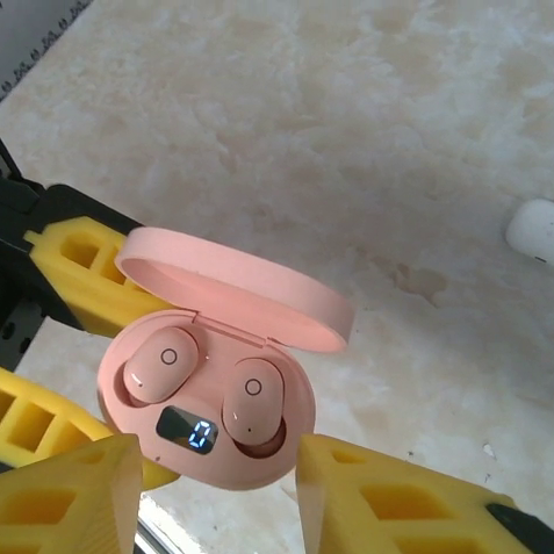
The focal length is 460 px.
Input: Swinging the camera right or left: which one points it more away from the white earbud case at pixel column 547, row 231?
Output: left
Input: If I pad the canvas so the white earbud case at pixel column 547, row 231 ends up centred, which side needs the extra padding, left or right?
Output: right
